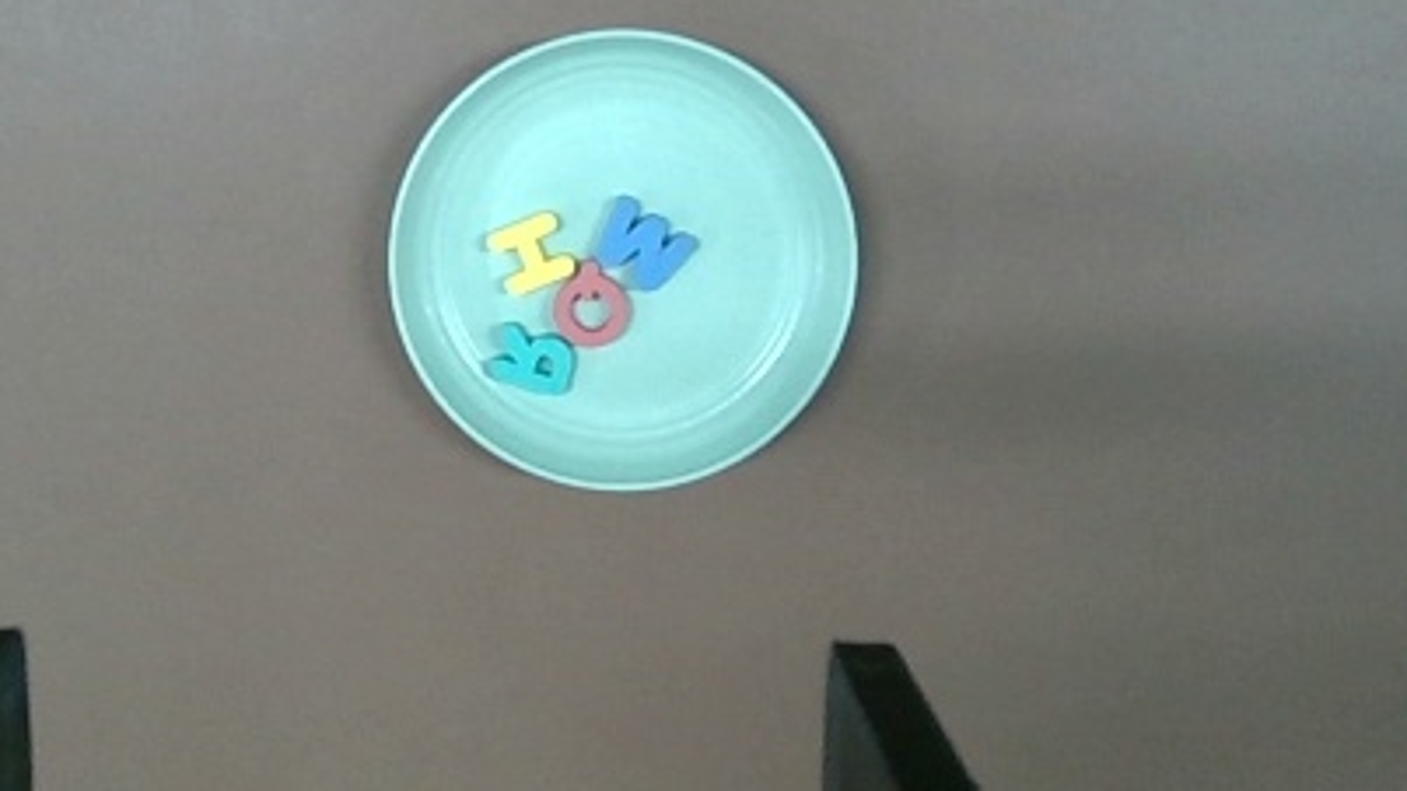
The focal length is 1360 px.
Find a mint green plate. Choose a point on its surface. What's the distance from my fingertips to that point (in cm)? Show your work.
Where the fingertips would meet: pixel (429, 709), depth ≈ 16.4 cm
Mint green plate: pixel (586, 120), depth ≈ 59.5 cm
Forward = object depth - fingertip depth = 59.5 - 16.4 = 43.1 cm
Right of the fingertips ≈ 4.2 cm
Down from the fingertips ≈ -9.5 cm
Total distance = √(forward² + right² + down²) = √(43.1² + 4.2² + (-9.5)²) = 44.3 cm
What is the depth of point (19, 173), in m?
0.61
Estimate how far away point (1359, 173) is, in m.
0.59
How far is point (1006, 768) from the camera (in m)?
0.62
